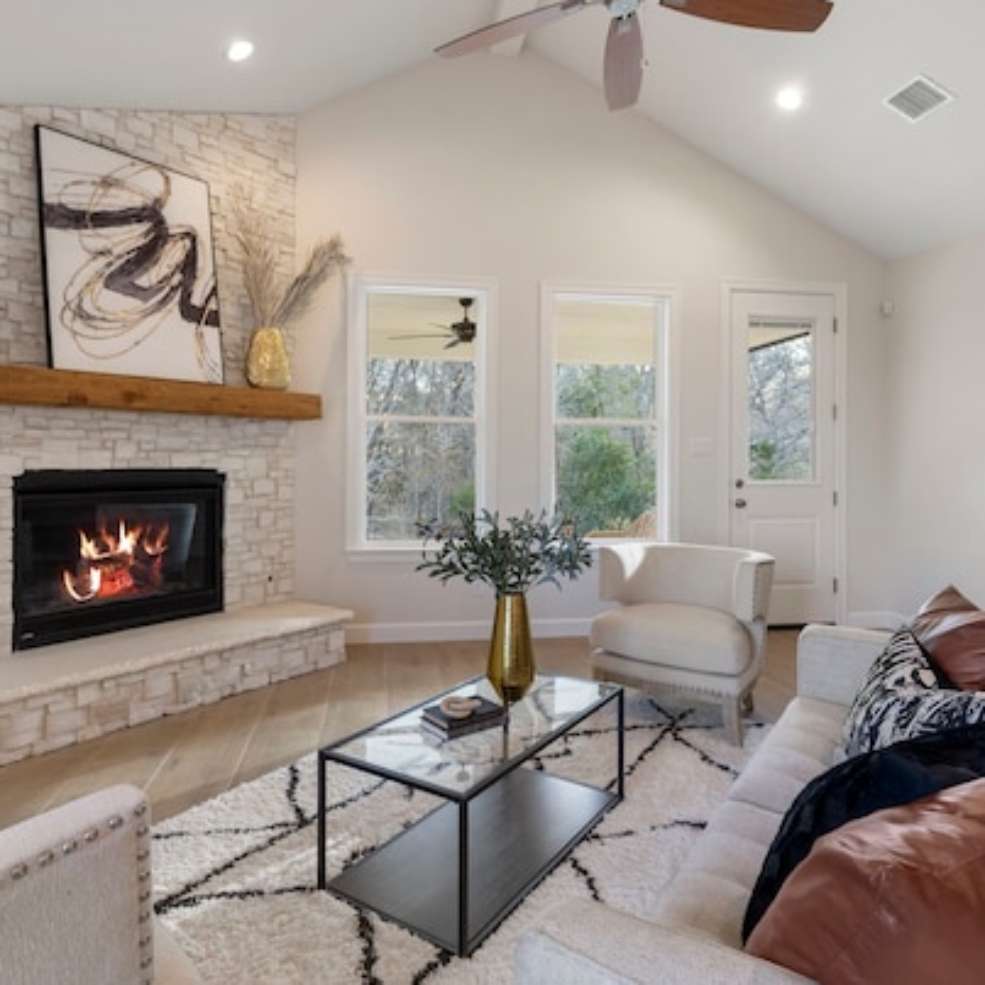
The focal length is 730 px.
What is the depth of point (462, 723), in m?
2.12
